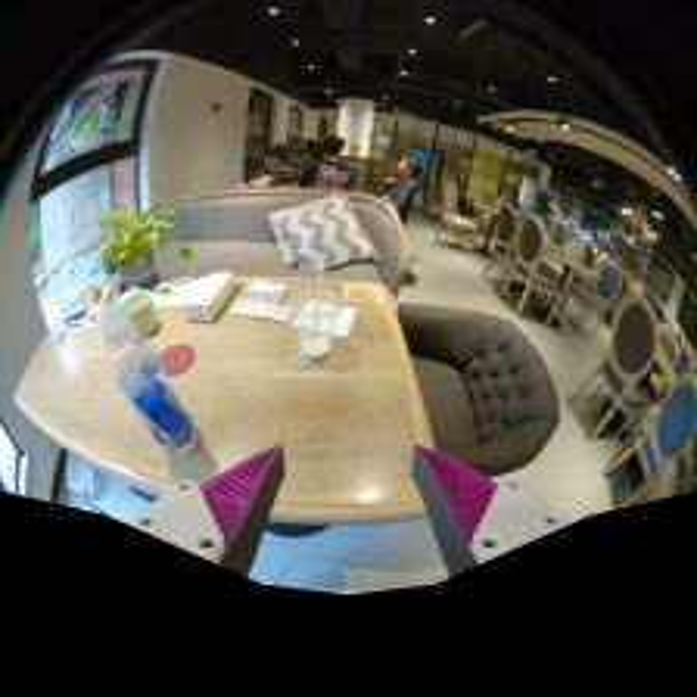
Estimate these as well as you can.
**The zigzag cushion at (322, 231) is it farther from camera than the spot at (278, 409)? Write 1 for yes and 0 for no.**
1

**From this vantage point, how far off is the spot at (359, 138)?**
4.049 metres

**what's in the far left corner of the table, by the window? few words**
a potted green plant

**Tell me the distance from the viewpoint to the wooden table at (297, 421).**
0.406 metres

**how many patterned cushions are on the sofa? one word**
One

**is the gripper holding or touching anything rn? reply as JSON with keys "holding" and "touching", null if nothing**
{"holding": null, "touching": null}

